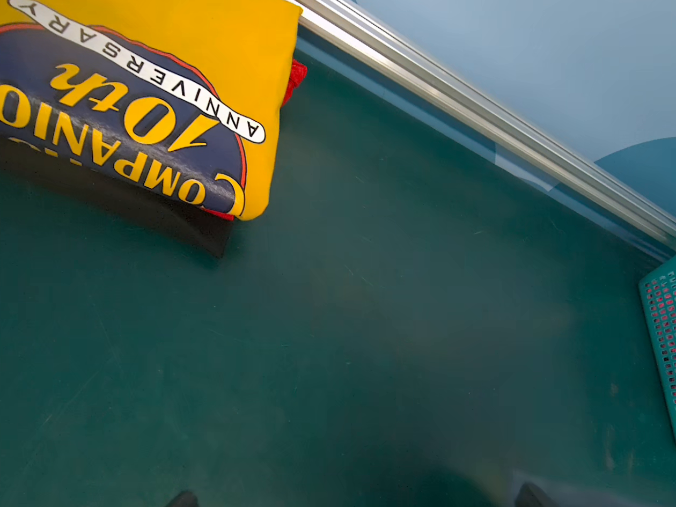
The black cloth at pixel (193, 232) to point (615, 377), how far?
0.597 m.
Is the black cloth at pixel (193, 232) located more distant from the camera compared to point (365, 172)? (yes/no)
No.
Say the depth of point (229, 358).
0.291 m.
